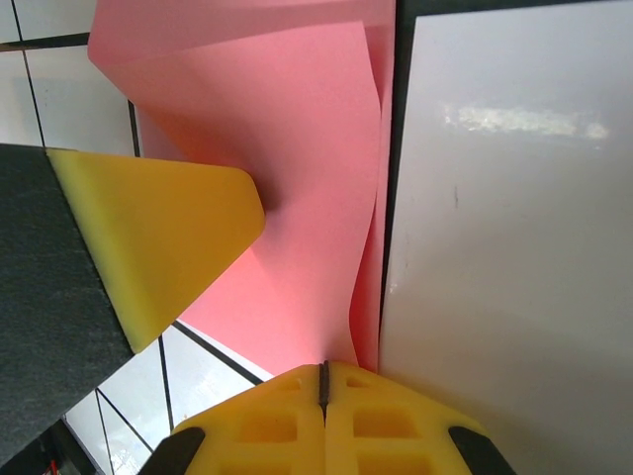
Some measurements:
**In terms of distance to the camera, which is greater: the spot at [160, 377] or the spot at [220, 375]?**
spot at [160, 377]

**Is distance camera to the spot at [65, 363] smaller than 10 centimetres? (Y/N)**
Y

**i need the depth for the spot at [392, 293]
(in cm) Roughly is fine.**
8

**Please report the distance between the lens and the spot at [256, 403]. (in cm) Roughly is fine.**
7

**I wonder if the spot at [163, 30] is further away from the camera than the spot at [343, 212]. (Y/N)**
Y

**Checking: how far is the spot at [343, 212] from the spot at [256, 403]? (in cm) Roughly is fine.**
4

